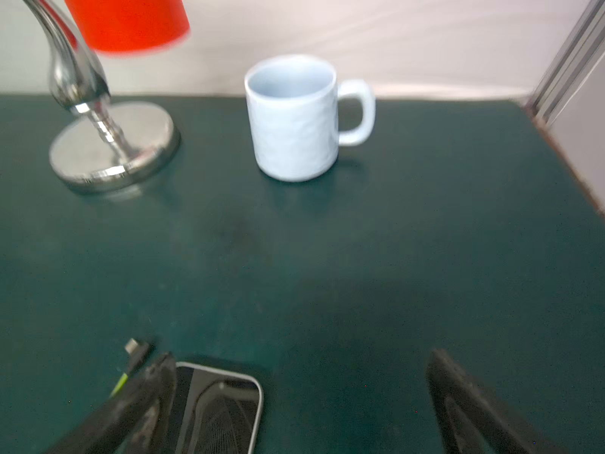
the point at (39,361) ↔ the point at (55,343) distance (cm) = 1.3
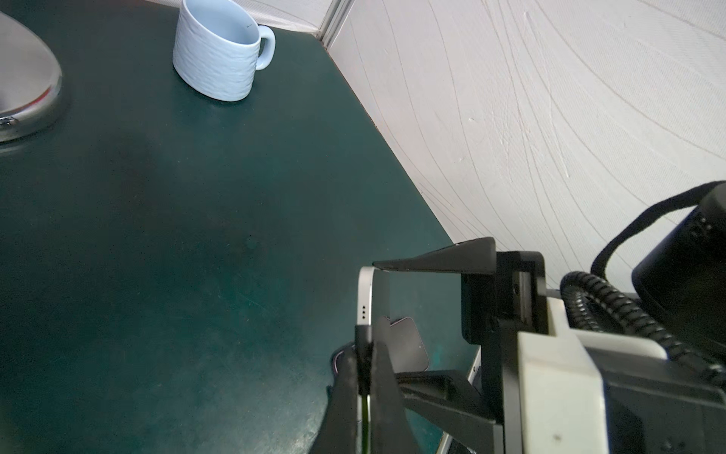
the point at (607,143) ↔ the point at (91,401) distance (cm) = 68.3
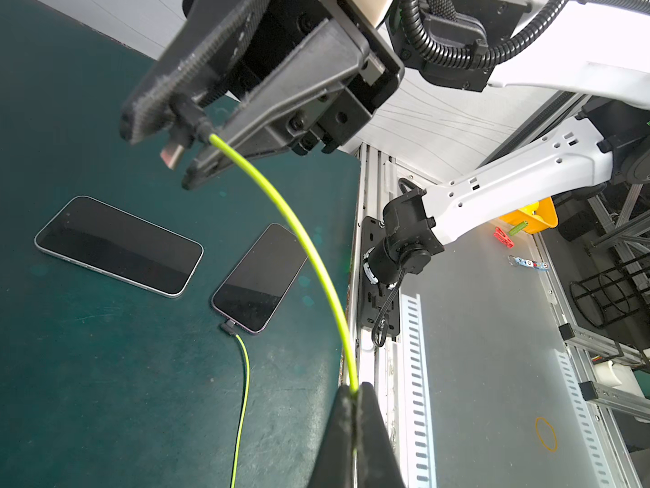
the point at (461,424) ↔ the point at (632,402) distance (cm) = 45.7
